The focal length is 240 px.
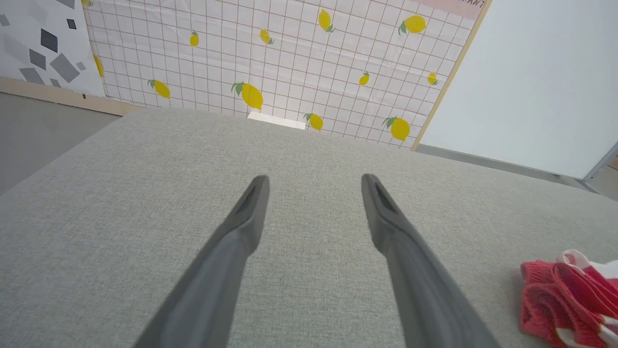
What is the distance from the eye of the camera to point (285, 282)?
18.1 cm

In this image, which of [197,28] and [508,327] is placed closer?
[508,327]

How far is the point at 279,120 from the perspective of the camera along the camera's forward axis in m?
0.846

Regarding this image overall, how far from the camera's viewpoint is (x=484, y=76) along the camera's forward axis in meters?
0.878

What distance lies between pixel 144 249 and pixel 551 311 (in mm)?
321

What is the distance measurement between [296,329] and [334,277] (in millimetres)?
49

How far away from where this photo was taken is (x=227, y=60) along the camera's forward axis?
0.757 meters

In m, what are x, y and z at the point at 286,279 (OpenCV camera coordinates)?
(-0.016, 0.088, 0.184)

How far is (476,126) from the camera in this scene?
3.265 feet

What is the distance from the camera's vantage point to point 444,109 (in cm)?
96.4

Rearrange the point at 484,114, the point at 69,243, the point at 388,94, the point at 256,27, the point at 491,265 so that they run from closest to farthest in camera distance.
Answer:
the point at 69,243 → the point at 491,265 → the point at 256,27 → the point at 388,94 → the point at 484,114

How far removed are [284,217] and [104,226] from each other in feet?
0.492

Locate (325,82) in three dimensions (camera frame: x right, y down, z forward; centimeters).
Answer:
(5.9, -27.2, 78.5)

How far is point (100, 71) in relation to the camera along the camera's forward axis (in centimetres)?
78.1

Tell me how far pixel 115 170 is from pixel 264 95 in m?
0.625

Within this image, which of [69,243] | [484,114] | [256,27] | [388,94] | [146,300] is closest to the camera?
[146,300]

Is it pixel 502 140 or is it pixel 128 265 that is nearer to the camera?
pixel 128 265

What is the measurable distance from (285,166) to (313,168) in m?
0.037

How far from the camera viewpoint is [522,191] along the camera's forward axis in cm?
38.3

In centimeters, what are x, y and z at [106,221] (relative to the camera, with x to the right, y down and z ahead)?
(-16.7, 4.7, 19.5)

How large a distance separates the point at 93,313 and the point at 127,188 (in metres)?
0.119

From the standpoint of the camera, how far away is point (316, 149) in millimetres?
353

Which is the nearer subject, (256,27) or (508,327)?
(508,327)
